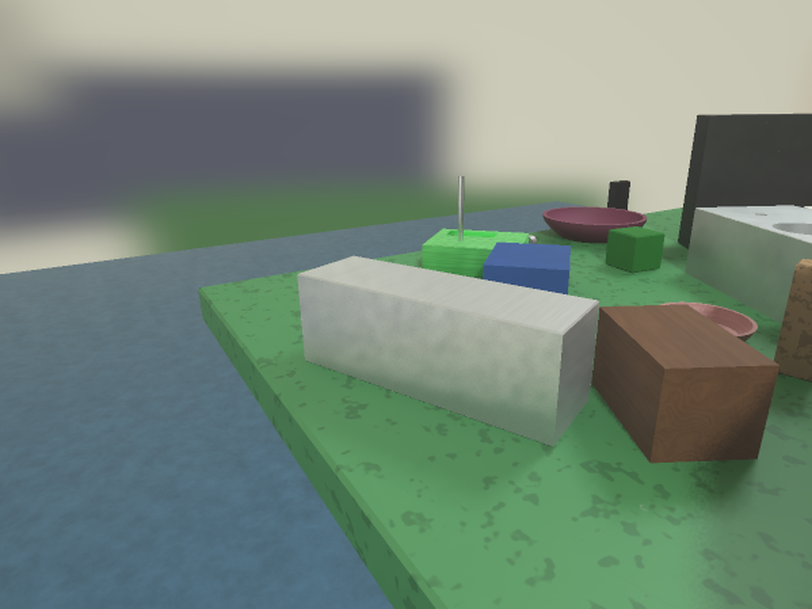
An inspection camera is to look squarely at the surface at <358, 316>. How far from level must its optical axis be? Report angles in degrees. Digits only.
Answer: 0
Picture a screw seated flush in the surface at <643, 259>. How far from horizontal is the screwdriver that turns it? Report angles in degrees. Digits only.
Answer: 0
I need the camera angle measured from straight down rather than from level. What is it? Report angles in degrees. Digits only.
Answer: 70
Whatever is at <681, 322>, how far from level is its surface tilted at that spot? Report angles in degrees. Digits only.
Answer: 0
